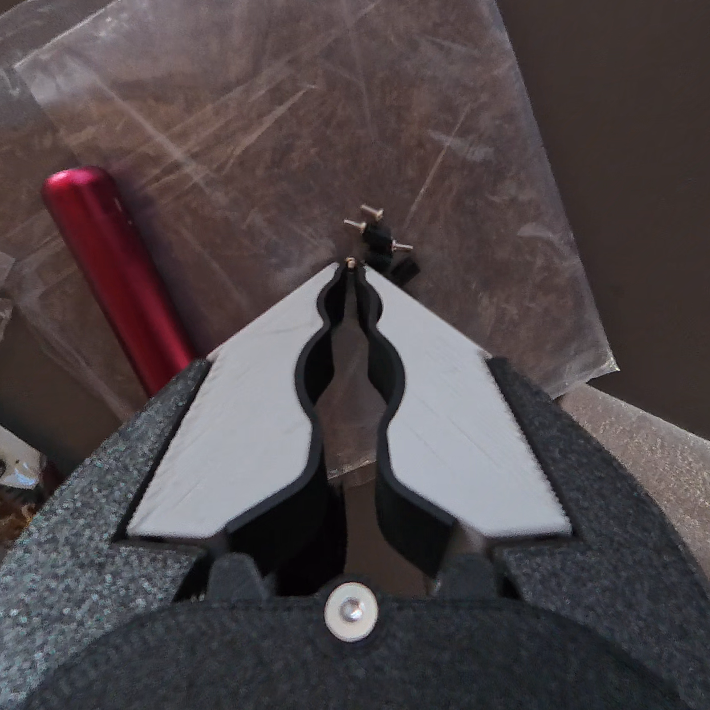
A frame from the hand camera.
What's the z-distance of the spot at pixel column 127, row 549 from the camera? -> Approx. 64 mm
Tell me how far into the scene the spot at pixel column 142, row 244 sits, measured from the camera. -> Approx. 141 mm
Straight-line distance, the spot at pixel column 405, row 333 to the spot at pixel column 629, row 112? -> Approx. 110 mm
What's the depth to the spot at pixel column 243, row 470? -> Approx. 74 mm
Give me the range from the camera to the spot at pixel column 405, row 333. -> Approx. 103 mm
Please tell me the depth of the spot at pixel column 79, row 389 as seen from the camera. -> Approx. 165 mm
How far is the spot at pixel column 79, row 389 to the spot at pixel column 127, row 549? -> Approx. 122 mm
